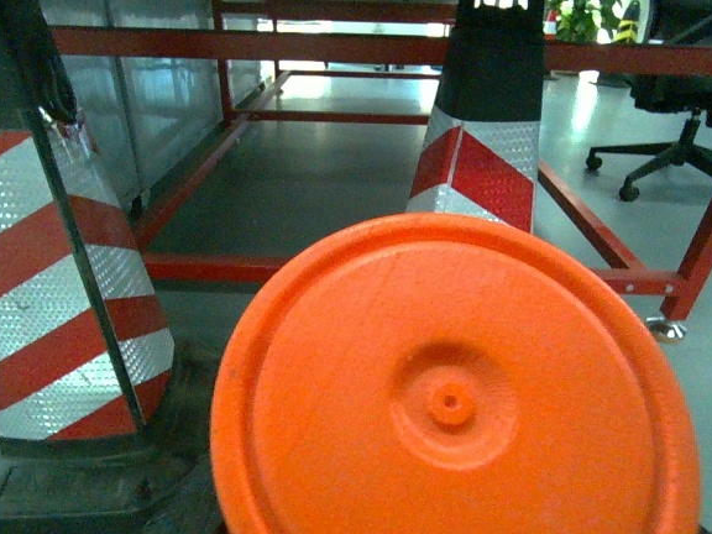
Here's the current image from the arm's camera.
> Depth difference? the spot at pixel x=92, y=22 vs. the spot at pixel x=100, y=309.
58.4 centimetres.
